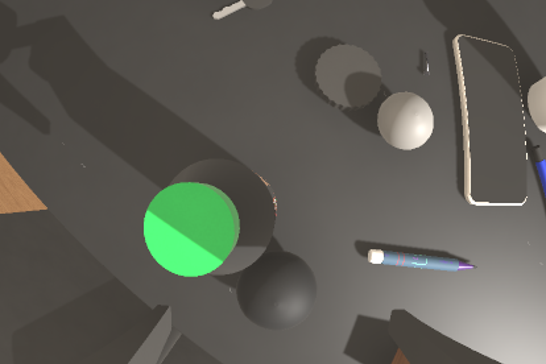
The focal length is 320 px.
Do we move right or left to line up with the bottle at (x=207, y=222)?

Pretty sure it's left.

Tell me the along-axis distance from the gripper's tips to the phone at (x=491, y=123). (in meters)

The phone at (x=491, y=123) is 0.097 meters ahead.

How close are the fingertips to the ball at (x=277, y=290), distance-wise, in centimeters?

5.9 centimeters away.

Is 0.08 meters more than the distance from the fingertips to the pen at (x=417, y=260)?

No

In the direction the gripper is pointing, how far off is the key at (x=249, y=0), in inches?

4.9 inches or so.

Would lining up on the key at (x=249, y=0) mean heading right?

No

